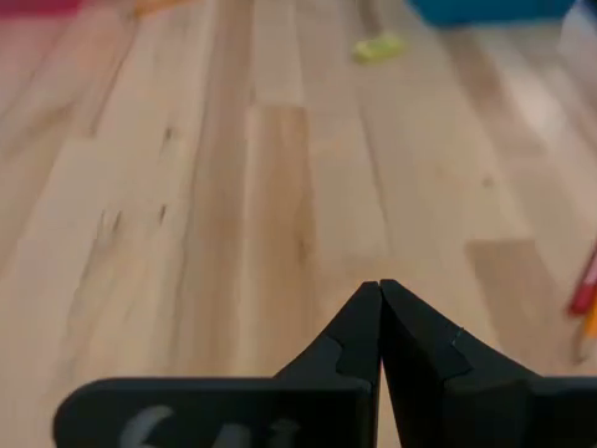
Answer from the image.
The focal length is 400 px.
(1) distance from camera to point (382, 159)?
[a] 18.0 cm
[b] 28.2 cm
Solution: b
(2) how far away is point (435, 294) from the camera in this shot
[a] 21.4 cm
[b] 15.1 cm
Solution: a
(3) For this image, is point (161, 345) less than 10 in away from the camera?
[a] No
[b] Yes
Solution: b
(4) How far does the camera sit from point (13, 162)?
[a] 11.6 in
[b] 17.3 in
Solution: a
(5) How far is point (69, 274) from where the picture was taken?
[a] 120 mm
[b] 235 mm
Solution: b
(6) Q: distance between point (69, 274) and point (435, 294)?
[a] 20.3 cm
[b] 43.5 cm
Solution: a
